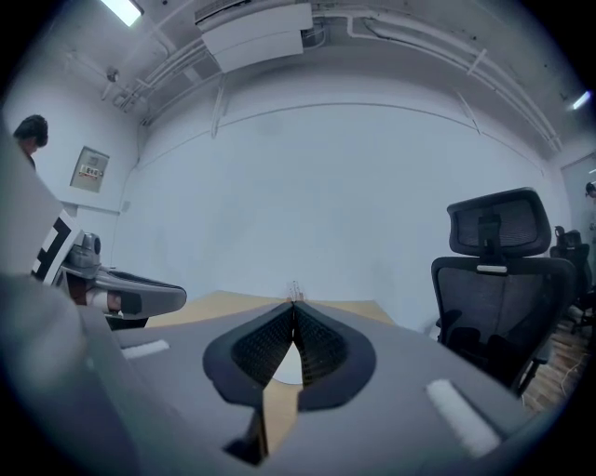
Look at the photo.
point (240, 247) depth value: 87.0 cm
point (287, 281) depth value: 79.7 cm
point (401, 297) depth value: 66.2 cm
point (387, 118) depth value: 74.2 cm
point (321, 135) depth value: 82.5 cm
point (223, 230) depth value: 90.7 cm
